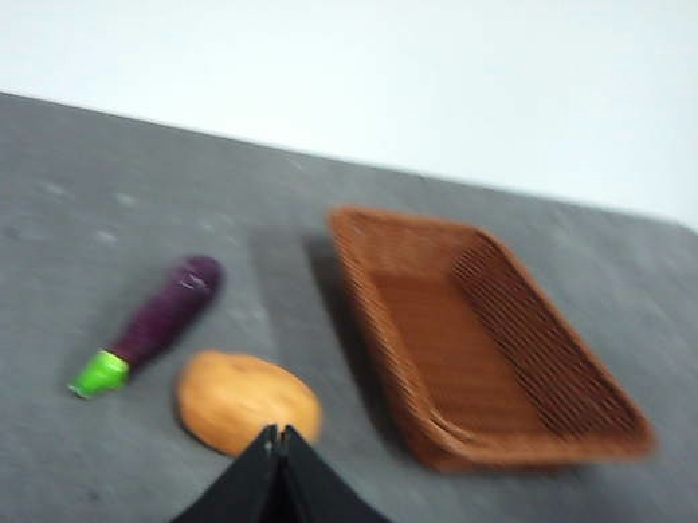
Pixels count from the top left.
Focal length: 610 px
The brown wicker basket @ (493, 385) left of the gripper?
No

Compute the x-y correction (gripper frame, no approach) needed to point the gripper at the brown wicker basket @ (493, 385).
Right: 0.18 m / down: 0.16 m

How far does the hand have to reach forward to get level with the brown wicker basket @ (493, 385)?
0.36 m

